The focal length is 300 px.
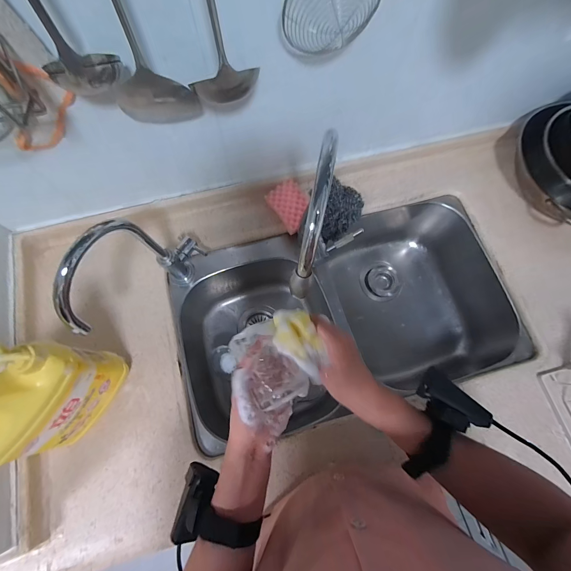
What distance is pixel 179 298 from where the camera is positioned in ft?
1.963

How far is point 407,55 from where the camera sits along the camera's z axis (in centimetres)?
46.8

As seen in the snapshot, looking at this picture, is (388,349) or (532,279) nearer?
(532,279)

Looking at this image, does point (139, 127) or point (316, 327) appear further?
point (139, 127)

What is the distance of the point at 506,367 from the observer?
565 millimetres

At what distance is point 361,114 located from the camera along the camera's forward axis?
0.545 metres

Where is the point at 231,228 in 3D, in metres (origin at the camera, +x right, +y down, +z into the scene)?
(-0.115, -0.122, 0.634)

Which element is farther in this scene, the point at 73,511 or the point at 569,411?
the point at 569,411

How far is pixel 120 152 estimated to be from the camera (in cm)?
48.5

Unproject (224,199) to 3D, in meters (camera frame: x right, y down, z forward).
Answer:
(-0.130, -0.184, 0.632)

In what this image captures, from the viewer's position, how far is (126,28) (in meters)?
0.293

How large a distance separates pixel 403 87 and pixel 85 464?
84.6 centimetres

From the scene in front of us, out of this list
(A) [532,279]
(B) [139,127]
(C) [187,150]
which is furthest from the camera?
(A) [532,279]

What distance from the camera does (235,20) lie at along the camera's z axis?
345 millimetres

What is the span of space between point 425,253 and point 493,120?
13.66 inches

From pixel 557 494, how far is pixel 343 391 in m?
0.226

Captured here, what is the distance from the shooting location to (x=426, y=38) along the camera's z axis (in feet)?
1.496

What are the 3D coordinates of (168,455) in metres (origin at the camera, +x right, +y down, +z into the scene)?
(-0.198, 0.288, 0.501)

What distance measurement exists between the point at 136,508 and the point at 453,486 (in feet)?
1.549

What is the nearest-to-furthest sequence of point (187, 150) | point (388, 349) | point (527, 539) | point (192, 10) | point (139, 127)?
point (527, 539), point (192, 10), point (139, 127), point (187, 150), point (388, 349)

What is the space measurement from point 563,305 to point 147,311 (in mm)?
840

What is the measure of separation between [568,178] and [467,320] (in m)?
0.360

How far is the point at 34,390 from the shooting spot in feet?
1.148
